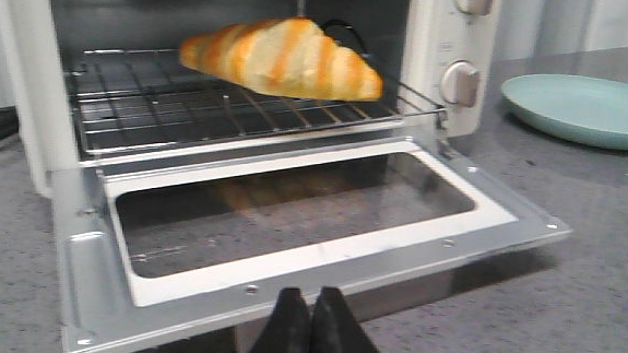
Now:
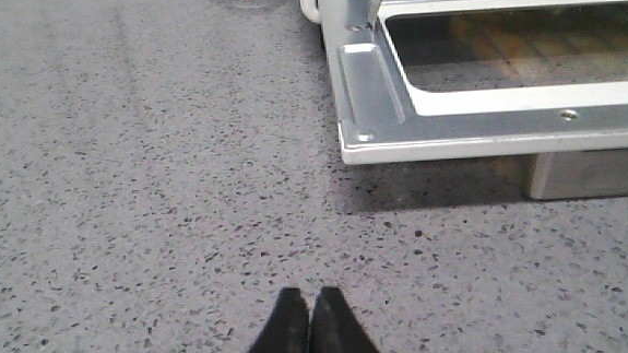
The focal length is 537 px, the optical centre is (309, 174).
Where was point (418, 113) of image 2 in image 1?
[136, 304]
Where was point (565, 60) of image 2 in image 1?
[272, 209]
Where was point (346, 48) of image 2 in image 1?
[74, 238]
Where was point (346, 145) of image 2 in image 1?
[70, 352]
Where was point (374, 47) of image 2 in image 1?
[100, 235]
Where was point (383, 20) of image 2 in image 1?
[113, 200]
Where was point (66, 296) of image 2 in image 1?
out of view
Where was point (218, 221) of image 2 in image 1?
out of view
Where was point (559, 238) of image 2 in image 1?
out of view
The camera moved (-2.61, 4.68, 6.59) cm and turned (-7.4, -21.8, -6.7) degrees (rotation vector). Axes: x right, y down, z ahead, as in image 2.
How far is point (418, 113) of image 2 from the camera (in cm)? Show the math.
Same point in image 1: (136, 304)
Lens distortion: small
With the camera's turn undone = (136, 304) rotated by (7.4, 21.8, 6.7) degrees = (338, 219)
Disparity in y = 219 - 113 = 106 px
Pixels from centre = 219 - 174 = 45 px
Depth = (focal length * move down - pixels from centre * move ahead) / disparity = (537 * 4.68 - 45 * 6.59) / 106 = (2513.16 - 296.55) / 106 = 2216.61 / 106 = 20.9 cm
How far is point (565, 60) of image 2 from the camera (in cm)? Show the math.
Same point in image 1: (272, 209)
Lens distortion: small
With the camera's turn undone = (272, 209) rotated by (7.4, 21.8, 6.7) degrees = (482, 147)
Disparity in y = 147 - 60 = 87 px
Pixels from centre = 147 - 174 = -27 px
Depth = (focal length * move down - pixels from centre * move ahead) / disparity = (537 * 4.68 - (-27) * 6.59) / 87 = (2513.16 - (-177.93)) / 87 = 2691.09 / 87 = 30.9 cm
